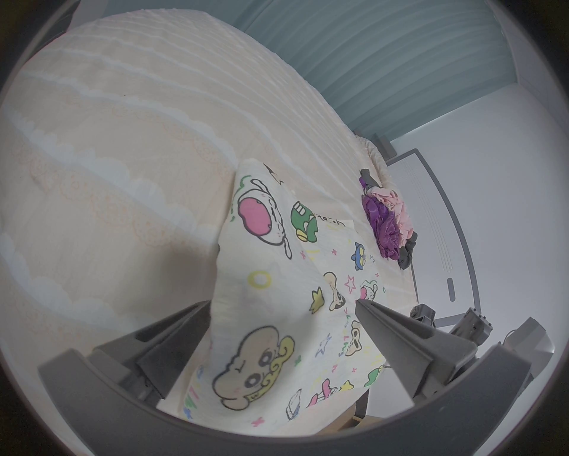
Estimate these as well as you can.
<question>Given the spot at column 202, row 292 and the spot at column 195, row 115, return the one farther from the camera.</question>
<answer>The spot at column 195, row 115</answer>
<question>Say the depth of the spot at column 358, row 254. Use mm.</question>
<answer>About 205 mm</answer>
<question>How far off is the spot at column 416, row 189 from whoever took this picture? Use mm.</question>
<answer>About 1023 mm</answer>
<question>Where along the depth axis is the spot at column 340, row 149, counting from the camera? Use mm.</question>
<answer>About 500 mm</answer>
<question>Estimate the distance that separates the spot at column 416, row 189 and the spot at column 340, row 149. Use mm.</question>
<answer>About 1049 mm</answer>
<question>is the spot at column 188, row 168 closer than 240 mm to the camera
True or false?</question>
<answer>True</answer>
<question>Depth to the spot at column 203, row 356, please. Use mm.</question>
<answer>About 79 mm</answer>
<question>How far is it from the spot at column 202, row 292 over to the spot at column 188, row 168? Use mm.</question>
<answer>About 103 mm</answer>
